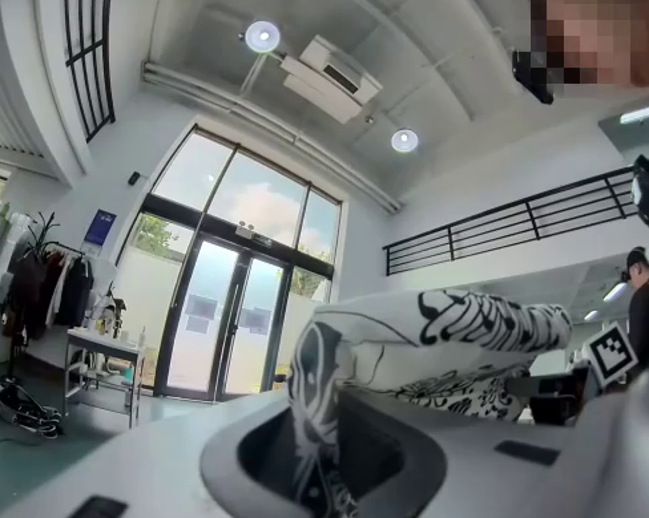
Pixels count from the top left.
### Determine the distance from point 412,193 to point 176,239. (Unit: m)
4.95

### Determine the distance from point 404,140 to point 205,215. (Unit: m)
3.77

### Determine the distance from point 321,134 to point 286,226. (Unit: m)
2.41

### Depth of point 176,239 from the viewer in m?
2.50

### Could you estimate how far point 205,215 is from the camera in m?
2.81

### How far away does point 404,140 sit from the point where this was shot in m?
3.52

